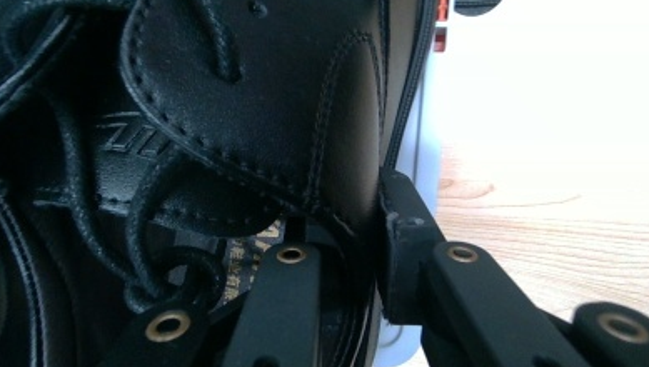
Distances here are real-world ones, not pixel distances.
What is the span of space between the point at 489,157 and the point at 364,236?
25.7cm

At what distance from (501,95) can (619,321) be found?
0.895 ft

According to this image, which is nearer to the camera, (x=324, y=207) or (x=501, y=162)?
(x=324, y=207)

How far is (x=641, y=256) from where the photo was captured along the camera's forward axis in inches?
11.08

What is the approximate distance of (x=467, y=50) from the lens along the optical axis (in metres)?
0.296

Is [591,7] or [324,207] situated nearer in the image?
[324,207]

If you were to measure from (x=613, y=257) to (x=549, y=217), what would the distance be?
2.19 inches

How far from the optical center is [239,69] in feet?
0.228

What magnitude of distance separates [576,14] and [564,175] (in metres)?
0.124

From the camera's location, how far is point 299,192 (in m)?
0.071

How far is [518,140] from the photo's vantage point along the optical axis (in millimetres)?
295

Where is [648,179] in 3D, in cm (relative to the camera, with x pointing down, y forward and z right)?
(-0.3, 27.3, 24.7)

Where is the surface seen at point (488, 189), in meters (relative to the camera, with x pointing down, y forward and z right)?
(0.005, 0.307, 0.139)

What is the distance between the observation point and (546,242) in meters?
0.300

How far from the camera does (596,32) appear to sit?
0.270 m

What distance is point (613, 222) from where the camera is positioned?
284 millimetres

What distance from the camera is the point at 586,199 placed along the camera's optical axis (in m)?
0.287

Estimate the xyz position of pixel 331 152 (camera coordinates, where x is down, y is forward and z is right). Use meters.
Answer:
(-0.006, 0.076, 0.001)

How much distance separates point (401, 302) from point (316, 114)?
4.6 centimetres

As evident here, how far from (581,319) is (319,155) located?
5.3cm

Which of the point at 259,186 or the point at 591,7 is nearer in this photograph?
the point at 259,186
